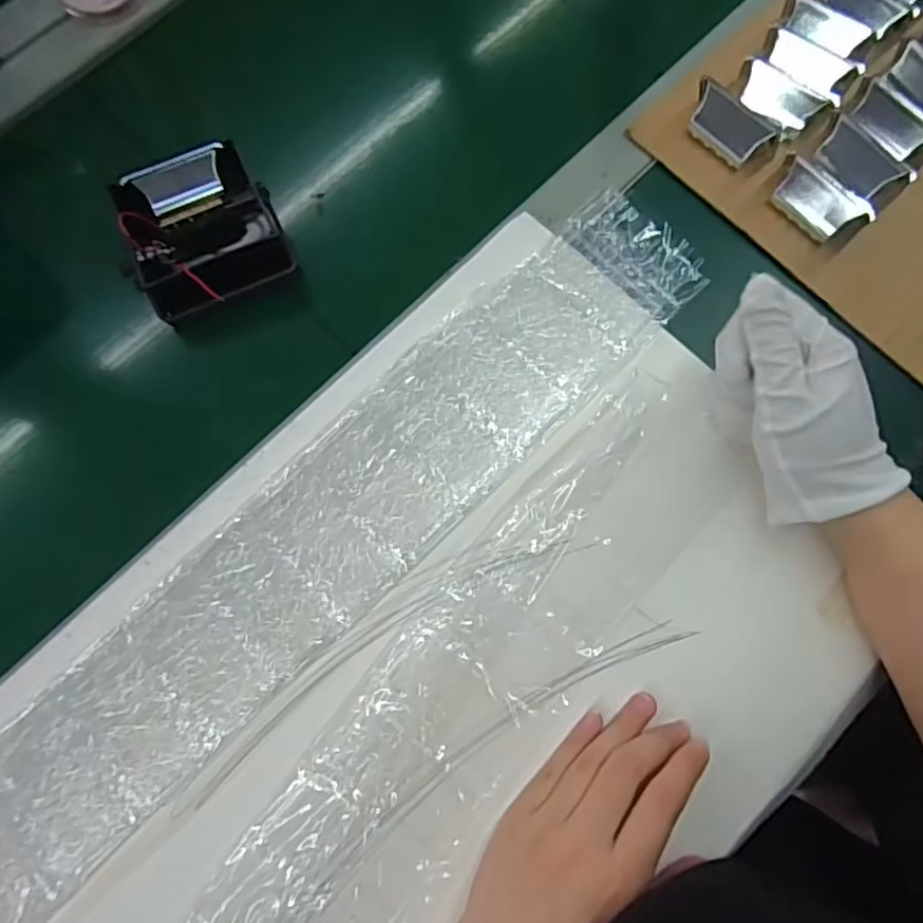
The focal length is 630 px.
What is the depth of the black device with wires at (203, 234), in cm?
40.0
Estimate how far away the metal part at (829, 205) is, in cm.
38.9
